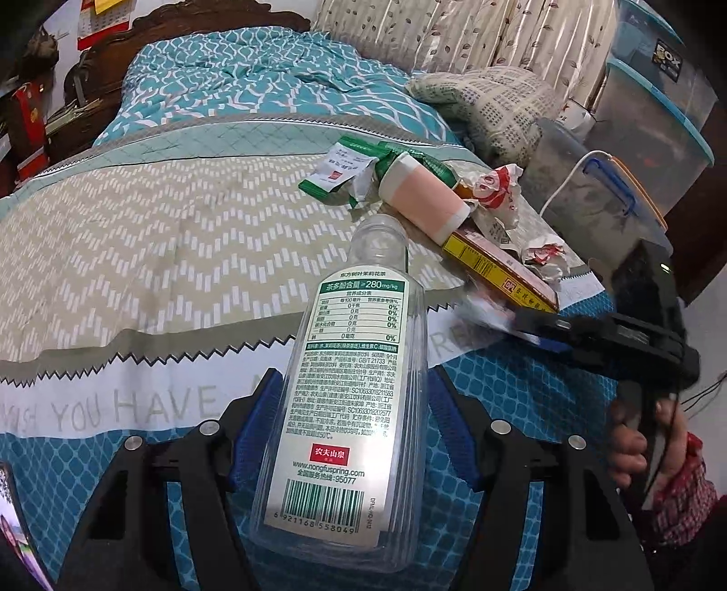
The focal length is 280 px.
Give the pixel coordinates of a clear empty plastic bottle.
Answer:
[350,364]

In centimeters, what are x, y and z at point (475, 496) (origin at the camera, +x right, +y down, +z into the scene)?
(7.6, 12.2, 13.6)

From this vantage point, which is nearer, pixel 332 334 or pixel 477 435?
pixel 477 435

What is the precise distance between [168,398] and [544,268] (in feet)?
1.261

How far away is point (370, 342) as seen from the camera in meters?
0.110

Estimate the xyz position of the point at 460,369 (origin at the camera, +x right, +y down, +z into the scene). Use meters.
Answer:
(0.075, 0.046, 0.190)

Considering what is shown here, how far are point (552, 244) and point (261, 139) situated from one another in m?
0.426

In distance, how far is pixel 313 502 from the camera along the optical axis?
0.073 metres

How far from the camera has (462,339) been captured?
0.678 feet

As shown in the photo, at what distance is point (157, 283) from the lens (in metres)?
0.165

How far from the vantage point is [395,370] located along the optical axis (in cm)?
10.2

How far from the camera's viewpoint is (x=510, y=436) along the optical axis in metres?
0.068

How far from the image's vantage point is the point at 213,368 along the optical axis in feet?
0.487

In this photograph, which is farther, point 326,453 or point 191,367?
point 191,367

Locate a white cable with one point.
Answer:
[565, 182]

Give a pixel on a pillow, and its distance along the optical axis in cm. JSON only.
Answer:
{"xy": [491, 105], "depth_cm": 51.9}

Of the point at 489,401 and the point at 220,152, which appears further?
the point at 220,152

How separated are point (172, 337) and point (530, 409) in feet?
0.877

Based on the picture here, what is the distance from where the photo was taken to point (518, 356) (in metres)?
0.211

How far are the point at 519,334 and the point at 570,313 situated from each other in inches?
6.35
